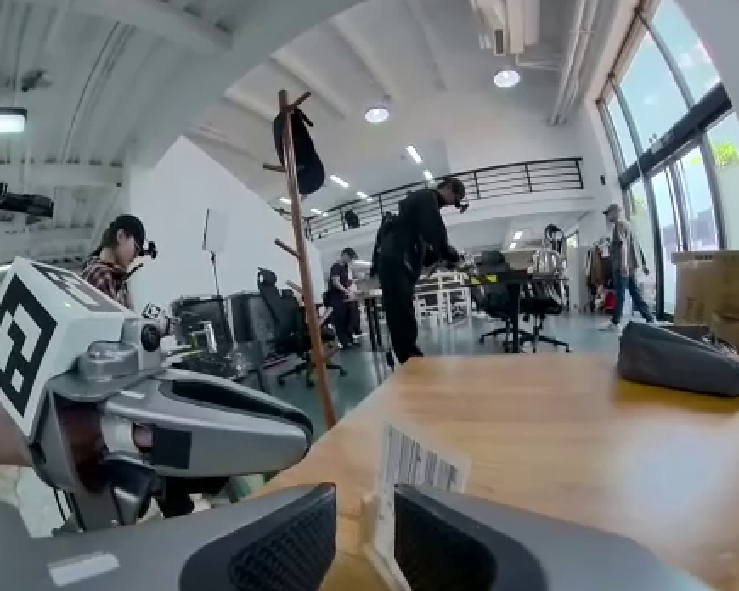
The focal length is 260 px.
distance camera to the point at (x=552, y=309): 2143mm.
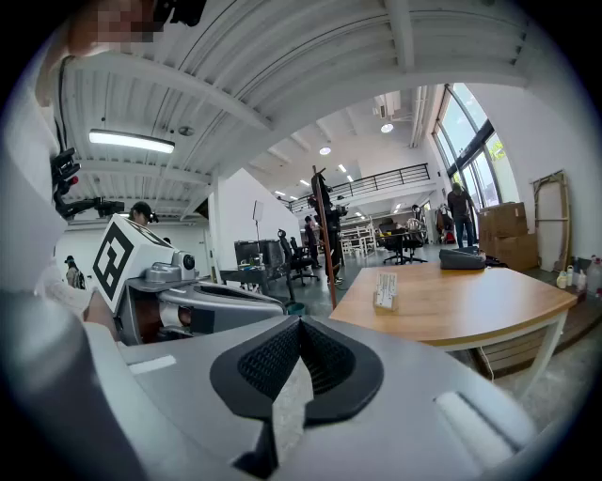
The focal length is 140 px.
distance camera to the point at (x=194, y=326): 90mm.
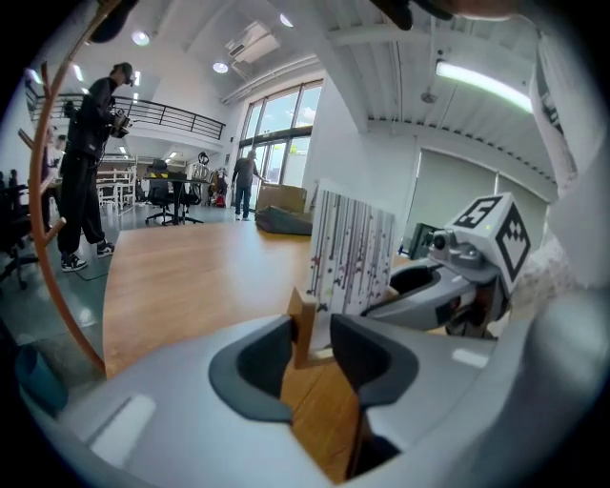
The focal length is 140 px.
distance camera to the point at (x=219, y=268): 307mm.
